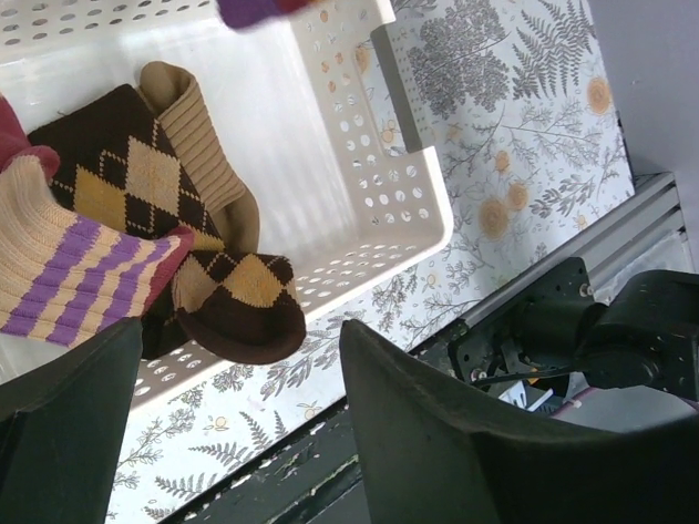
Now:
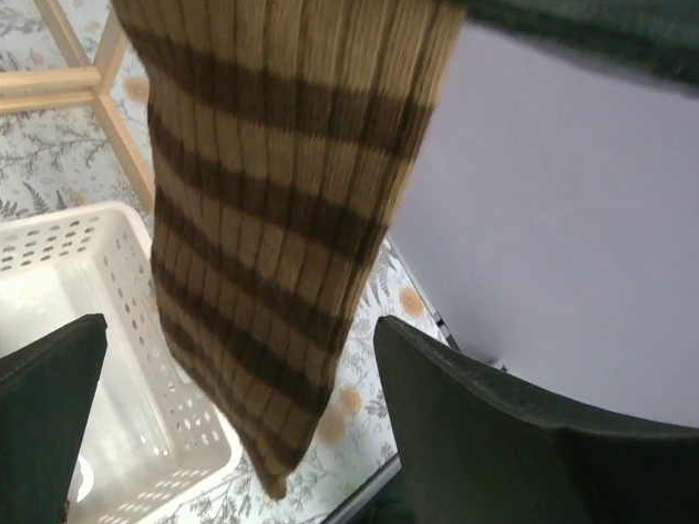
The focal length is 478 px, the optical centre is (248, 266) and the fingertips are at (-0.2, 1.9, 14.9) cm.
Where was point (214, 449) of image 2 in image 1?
[418, 227]
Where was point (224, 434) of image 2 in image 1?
[438, 213]
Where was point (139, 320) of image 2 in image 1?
[340, 82]
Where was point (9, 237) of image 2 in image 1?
out of view
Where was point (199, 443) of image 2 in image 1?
[397, 220]
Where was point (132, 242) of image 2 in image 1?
out of view
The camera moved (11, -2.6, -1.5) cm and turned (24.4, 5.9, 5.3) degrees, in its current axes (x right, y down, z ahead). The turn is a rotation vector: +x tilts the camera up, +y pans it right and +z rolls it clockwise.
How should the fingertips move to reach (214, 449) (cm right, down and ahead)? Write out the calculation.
Same point in image 1: (418, 227)
Lens distortion: small
Corrected for the turn = (418, 227) rotated by (-24.4, -5.9, -5.3) degrees = (376, 421)
Shift in x = 376 − 214 = 162 px
Pixels from centre = 376 − 248 = 128 px
Depth = (focal length × move right − pixels from centre × move ahead) ÷ shift = (478 × 11 − 128 × (-1.5)) ÷ 162 = (5258 − (-192)) ÷ 162 = 5450 ÷ 162 = 33.6 cm
Right of the camera = (x − centre x) × depth ÷ focal length = (214 − 248) × 33.6 ÷ 478 = -2.4 cm
Down from the camera = (y − centre y) × depth ÷ focal length = (449 − 266) × 33.6 ÷ 478 = 12.9 cm
From the fingertips = (right, down, depth) − fingertips = (-2.4, 12.9, 33.6) − (-0.2, 1.9, 14.9) = (-2.2, 11.0, 18.7) cm
Is that point where the fingertips would close? no
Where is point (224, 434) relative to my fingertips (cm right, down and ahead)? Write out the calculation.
Same point in image 1: (438, 213)
Lens distortion: small
Corrected for the turn = (438, 213) rotated by (-24.4, -5.9, -5.3) degrees = (392, 404)
Shift in x = 392 − 224 = 168 px
Pixels from centre = 392 − 248 = 144 px
Depth = (focal length × move right − pixels from centre × move ahead) ÷ shift = (478 × 11 − 144 × (-1.5)) ÷ 168 = (5258 − (-216)) ÷ 168 = 5474 ÷ 168 = 32.6 cm
Right of the camera = (x − centre x) × depth ÷ focal length = (224 − 248) × 32.6 ÷ 478 = -1.6 cm
Down from the camera = (y − centre y) × depth ÷ focal length = (434 − 266) × 32.6 ÷ 478 = 11.5 cm
From the fingertips = (right, down, depth) − fingertips = (-1.6, 11.5, 32.6) − (-0.2, 1.9, 14.9) = (-1.4, 9.6, 17.7) cm
Is that point where the fingertips would close? no
